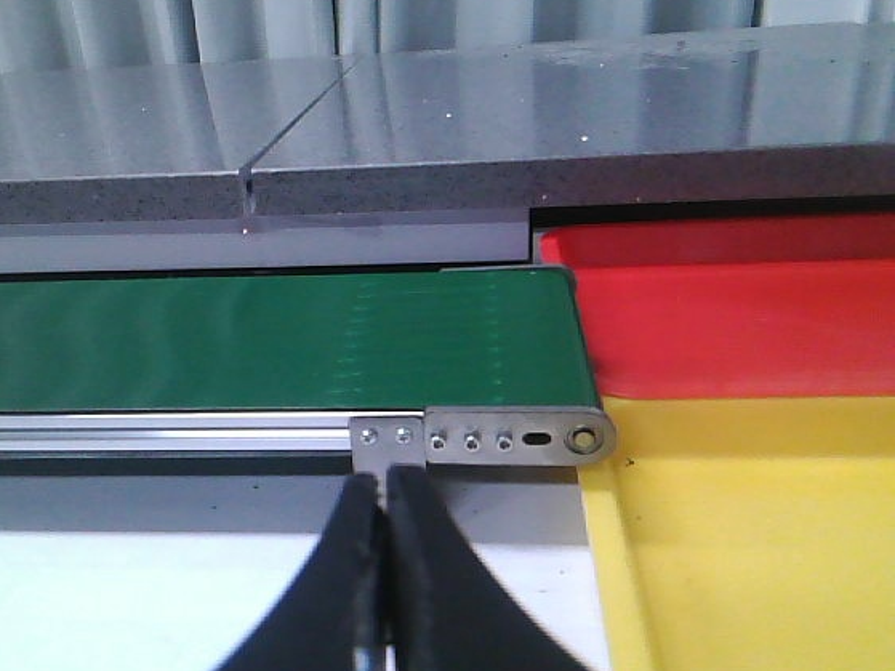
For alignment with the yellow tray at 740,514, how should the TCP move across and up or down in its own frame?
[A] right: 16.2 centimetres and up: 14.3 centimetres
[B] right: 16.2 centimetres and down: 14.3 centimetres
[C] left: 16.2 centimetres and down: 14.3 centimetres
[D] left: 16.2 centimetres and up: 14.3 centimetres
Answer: B
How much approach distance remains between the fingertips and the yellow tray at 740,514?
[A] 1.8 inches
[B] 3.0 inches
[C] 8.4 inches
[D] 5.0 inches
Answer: C
